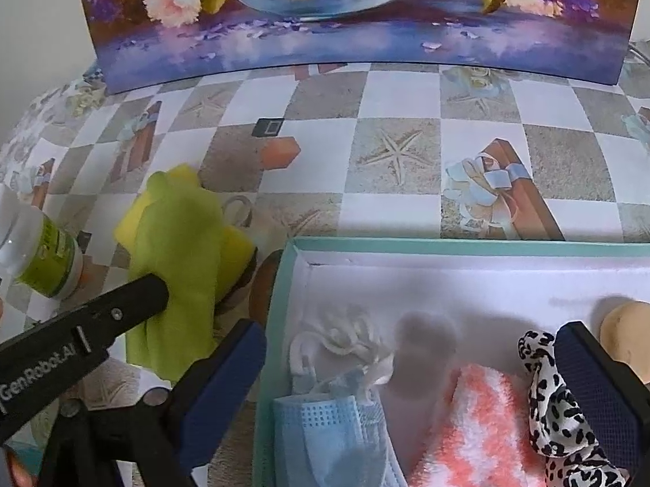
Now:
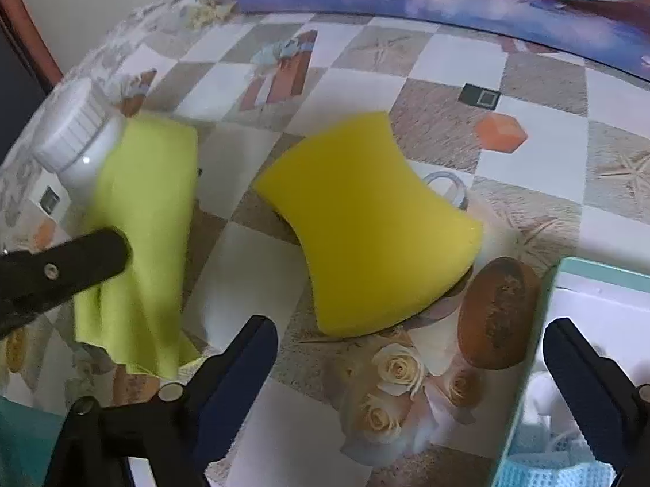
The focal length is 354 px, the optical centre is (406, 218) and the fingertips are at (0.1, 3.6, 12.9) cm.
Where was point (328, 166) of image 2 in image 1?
[148, 213]
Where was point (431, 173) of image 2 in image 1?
[228, 200]
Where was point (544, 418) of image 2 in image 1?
[310, 368]
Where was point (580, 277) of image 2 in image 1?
[324, 252]
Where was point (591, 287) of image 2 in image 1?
[340, 258]
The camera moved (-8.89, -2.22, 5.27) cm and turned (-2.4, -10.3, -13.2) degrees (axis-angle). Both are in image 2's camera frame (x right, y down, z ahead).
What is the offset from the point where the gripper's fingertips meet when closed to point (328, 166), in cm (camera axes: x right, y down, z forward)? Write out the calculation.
In image 1: (148, 213)
Lens distortion: too large to triangulate
Estimated depth: about 15.7 cm
Right of the camera: about -3.6 cm
Down from the camera: about -2.4 cm
Offset = (right, down, depth) - fingertips = (-3.6, -2.4, 15.7) - (0.1, 3.6, 12.9) = (-3.7, -6.0, 2.8) cm
Between the fingers? no
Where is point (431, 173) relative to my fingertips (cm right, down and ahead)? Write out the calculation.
In image 1: (228, 200)
Lens distortion: too large to triangulate
Estimated depth: about 18.9 cm
Right of the camera = (x - centre x) * depth / focal length = (431 - 406) * 18.9 / 354 = 1.3 cm
Down from the camera = (y - centre y) * depth / focal length = (173 - 218) * 18.9 / 354 = -2.4 cm
Offset = (right, down, depth) - fingertips = (1.3, -2.4, 18.9) - (0.1, 3.6, 12.9) = (1.2, -6.0, 6.0) cm
Between the fingers? no
